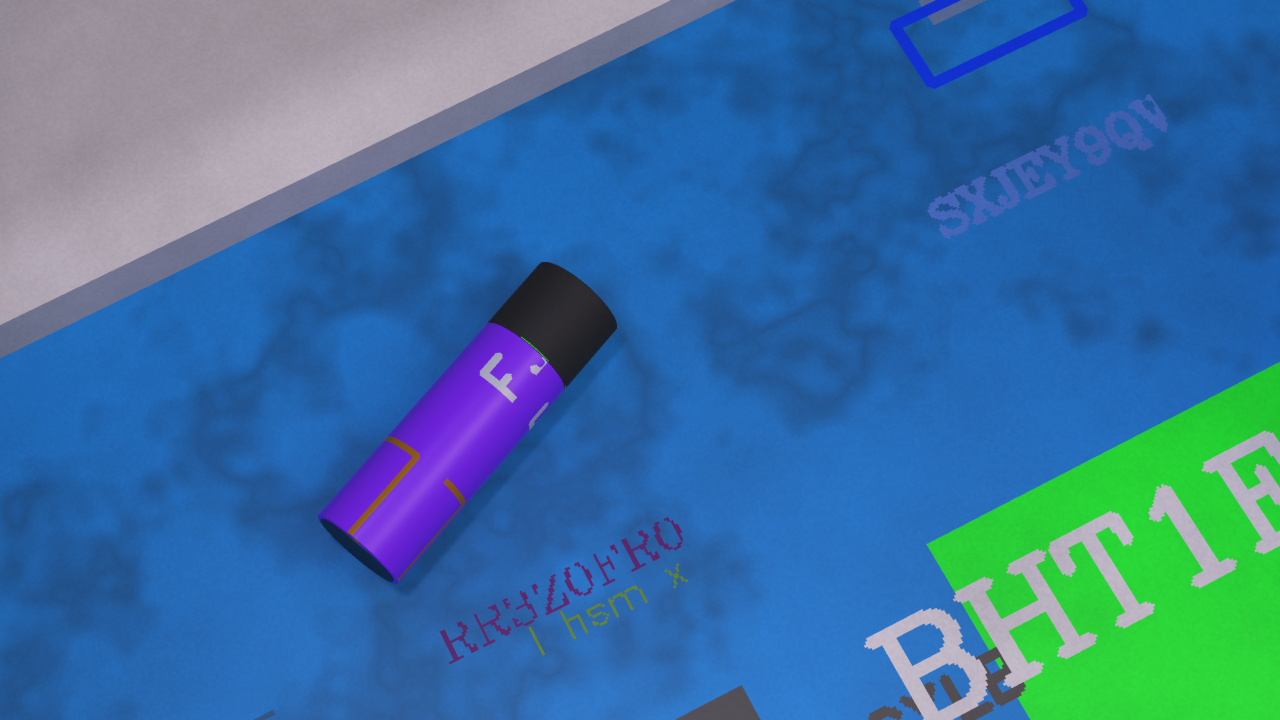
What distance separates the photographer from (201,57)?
1.532ft

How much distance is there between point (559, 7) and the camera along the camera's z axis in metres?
0.469

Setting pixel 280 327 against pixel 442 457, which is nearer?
pixel 442 457

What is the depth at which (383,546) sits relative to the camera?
420 millimetres

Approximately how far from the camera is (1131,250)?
45.9cm

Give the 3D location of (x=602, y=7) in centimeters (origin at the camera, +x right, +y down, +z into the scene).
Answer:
(-0.8, -7.7, 46.9)

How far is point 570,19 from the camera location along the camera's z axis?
0.468m

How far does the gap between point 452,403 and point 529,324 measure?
23mm

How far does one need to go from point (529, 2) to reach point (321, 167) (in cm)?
5.9

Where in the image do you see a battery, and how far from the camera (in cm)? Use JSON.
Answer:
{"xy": [468, 421], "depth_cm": 42.7}

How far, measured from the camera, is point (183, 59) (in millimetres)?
467

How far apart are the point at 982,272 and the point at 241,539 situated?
0.165 m

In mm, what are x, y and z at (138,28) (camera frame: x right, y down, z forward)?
(-109, -72, 470)

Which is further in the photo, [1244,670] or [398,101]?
[398,101]

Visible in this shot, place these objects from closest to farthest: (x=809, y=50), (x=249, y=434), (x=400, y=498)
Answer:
(x=400, y=498) < (x=249, y=434) < (x=809, y=50)

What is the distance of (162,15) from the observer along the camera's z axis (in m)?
0.471

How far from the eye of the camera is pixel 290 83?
46.4 cm

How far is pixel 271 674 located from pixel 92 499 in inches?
2.13
